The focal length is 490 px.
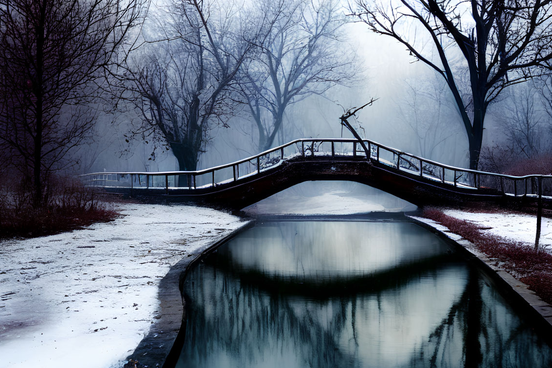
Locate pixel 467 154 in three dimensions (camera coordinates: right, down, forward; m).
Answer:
(19.45, -2.99, 49.37)

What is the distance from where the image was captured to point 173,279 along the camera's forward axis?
7.93m

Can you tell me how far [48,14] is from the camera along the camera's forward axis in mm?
12985

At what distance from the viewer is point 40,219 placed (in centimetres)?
1299

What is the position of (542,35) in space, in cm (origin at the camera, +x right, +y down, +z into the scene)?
(1252, -698, 2286)

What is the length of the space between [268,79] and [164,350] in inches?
1868

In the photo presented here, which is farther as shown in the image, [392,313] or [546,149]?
[546,149]

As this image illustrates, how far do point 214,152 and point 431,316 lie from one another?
192 ft

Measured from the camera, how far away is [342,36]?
122 ft

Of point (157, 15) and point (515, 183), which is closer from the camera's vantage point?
point (515, 183)

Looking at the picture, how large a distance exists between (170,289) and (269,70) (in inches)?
1198

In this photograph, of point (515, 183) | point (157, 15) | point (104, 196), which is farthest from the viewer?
point (157, 15)

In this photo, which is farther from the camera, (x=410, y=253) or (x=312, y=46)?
(x=312, y=46)

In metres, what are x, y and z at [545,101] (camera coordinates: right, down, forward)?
(26.57, -8.07, 47.85)

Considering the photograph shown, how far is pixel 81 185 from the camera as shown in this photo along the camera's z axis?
17232mm

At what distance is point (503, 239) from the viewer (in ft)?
39.2

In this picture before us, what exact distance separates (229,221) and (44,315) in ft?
40.8

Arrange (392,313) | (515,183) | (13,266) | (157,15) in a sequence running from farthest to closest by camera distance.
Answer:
(157,15) > (515,183) > (13,266) > (392,313)

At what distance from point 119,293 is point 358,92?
57.7 meters

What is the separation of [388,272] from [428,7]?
1461 centimetres

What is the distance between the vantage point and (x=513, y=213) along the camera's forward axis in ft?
59.9

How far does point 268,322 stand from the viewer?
667 centimetres

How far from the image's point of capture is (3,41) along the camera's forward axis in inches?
495
